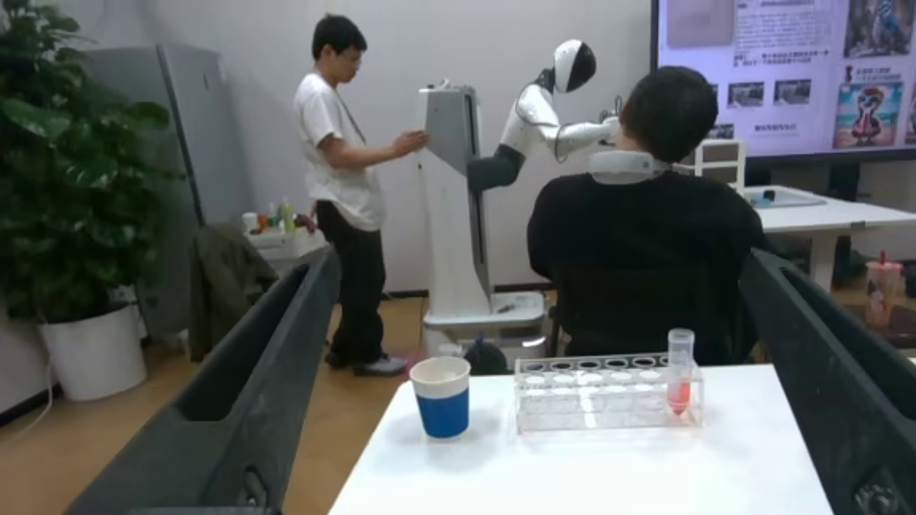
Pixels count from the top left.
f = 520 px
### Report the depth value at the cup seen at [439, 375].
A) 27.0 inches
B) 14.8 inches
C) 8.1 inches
A)

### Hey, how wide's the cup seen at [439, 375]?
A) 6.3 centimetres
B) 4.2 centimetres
A)

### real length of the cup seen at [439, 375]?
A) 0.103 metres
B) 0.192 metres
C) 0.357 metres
A)

